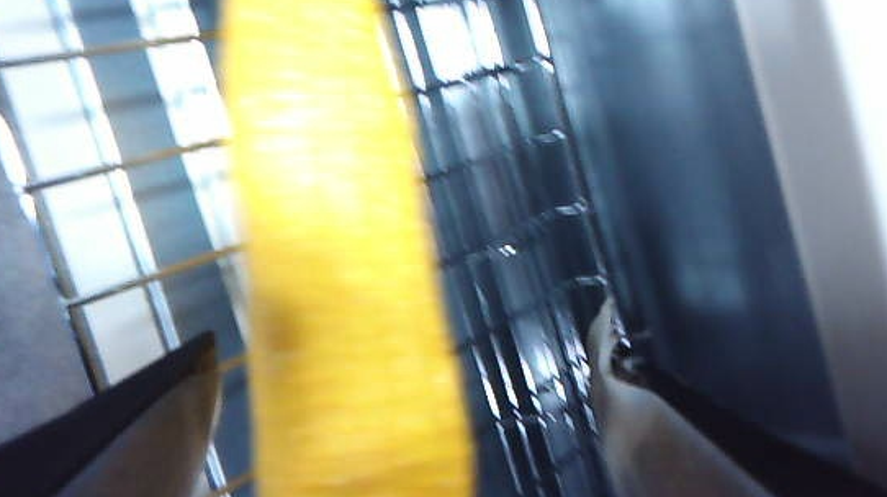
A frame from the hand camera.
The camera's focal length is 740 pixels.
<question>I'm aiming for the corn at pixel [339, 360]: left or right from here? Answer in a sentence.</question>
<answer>The corn at pixel [339, 360] is positioned to the gripper's left.</answer>
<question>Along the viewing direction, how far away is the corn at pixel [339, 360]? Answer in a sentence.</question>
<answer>The picture puts the corn at pixel [339, 360] at a depth of 14.8 cm.</answer>
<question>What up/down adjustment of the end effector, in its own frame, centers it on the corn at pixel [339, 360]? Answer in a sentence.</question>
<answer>Seen from the wrist camera, the corn at pixel [339, 360] sits off the gripper axis vertically, at 0.9 cm down.</answer>
